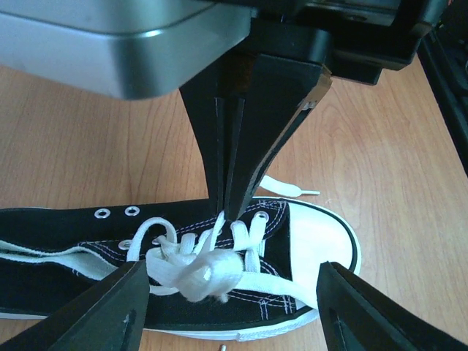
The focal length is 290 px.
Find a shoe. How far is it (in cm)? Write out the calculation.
Location: (268, 268)
Endpoints: (180, 202), (180, 335)
Apparent size = 335 − 202 = 133 px
True size ≈ 8.0 cm
Distance from the camera = focal length × true size ÷ apparent size = 290 × 8.0 ÷ 133 = 17.4 cm
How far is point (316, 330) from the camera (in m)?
0.198
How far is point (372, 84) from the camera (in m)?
0.118
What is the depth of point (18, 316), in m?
0.159
